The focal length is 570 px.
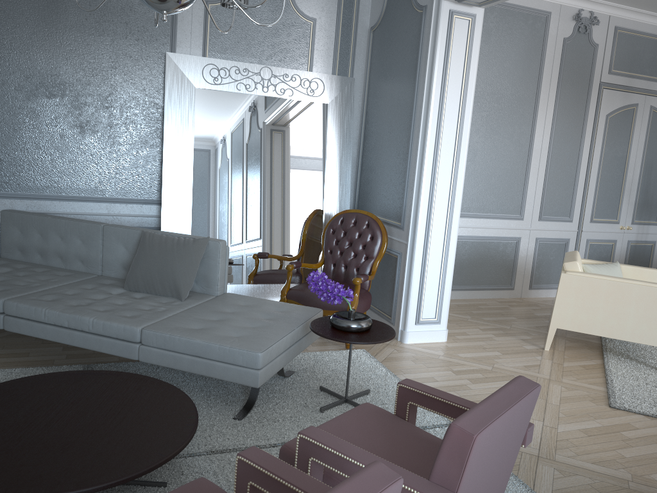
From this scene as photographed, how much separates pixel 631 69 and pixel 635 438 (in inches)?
157

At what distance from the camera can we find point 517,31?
193 inches

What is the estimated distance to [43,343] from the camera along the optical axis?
128 inches

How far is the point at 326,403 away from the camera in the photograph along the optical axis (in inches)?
109

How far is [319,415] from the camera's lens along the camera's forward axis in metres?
2.62

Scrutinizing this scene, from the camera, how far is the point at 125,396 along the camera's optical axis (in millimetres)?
2157

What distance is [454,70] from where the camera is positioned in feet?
11.8

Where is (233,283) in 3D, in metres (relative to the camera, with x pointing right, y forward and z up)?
(-0.69, 4.11, -0.34)

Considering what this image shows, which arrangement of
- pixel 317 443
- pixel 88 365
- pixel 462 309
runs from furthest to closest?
1. pixel 462 309
2. pixel 88 365
3. pixel 317 443

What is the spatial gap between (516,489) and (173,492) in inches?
54.2

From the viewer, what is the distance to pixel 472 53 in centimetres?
361

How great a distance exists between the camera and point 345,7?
4296 millimetres

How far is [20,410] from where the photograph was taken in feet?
6.50

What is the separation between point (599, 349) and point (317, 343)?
2.02 metres

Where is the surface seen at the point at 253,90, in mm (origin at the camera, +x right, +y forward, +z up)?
(-537, 4084, 1046)

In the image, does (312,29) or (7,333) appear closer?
(7,333)

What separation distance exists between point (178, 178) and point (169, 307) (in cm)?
129

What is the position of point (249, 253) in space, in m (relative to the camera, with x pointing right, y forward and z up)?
(-0.58, 4.15, -0.13)

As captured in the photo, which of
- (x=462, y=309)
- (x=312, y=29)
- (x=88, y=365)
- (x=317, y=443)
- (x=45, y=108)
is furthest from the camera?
(x=462, y=309)

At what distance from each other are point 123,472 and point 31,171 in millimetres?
2695

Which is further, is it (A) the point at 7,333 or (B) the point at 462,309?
(B) the point at 462,309

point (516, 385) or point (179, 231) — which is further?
point (179, 231)

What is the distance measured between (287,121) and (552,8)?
8.70ft
